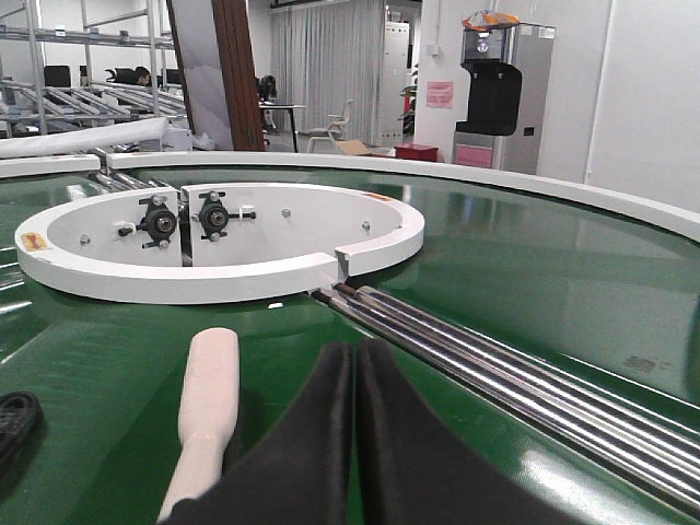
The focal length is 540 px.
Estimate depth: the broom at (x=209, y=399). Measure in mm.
approx. 356 mm
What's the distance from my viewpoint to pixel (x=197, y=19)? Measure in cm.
approx. 206.8 cm
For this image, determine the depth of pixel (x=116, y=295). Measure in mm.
approx. 628 mm
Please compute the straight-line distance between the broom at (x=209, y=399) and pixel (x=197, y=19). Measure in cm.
approx. 202.3 cm
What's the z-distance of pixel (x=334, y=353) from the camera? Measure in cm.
approx. 12.0 cm
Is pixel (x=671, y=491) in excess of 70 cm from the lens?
nope
